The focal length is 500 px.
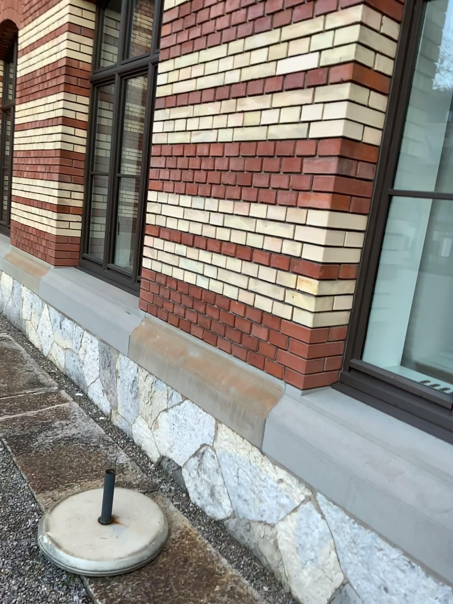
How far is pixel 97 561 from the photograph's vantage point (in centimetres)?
208

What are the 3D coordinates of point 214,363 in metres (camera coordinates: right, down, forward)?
(-0.06, 0.35, 2.60)

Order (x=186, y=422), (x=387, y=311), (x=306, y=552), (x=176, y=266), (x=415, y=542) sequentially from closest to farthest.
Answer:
(x=415, y=542), (x=306, y=552), (x=387, y=311), (x=186, y=422), (x=176, y=266)

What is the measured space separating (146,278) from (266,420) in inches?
56.0

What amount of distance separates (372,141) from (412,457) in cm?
123

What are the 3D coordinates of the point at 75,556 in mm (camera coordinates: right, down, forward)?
(-631, 1099, 2098)

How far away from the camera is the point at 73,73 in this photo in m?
4.53

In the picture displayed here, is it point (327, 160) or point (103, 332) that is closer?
point (327, 160)

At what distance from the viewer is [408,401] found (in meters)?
2.04

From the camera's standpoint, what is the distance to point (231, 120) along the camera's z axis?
2502 millimetres

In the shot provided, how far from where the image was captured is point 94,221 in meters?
4.82

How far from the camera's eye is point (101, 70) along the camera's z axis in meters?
4.39

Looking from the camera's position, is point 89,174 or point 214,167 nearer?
point 214,167

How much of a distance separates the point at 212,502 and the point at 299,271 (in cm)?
130

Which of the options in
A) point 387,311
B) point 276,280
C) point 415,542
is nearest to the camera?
point 415,542

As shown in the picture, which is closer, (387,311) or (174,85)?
(387,311)

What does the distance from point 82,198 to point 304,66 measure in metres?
3.15

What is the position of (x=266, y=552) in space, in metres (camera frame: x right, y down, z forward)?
(0.18, 1.16, 2.25)

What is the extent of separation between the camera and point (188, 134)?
9.26ft

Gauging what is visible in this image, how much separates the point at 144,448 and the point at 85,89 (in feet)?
10.6

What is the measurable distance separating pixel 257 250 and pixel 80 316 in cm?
209

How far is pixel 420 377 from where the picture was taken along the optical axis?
79.8 inches

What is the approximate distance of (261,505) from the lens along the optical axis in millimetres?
2250
